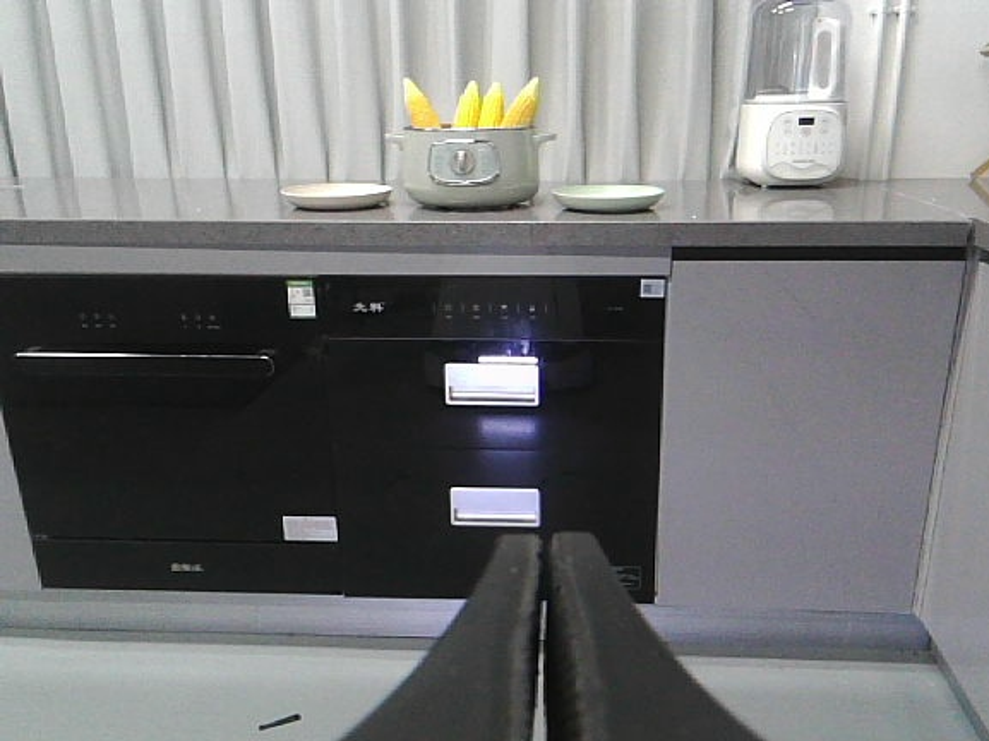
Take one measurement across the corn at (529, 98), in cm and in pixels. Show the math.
Real span ≈ 8.7 cm
Opposite edges: (514, 125), (539, 83)
Span in the image = sqrt((539 - 514)^2 + (125 - 83)^2) = 49 px
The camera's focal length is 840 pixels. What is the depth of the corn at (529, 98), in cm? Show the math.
Depth = focal length * real span / span in the image = 840 * 8.7 / 49 = 149.1 cm
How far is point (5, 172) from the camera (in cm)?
203.7
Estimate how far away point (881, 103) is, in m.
1.841
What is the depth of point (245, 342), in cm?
145.6
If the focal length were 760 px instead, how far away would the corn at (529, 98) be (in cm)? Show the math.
Depth = focal length * real span / span in the image = 760 * 8.7 / 49 = 134.9 cm
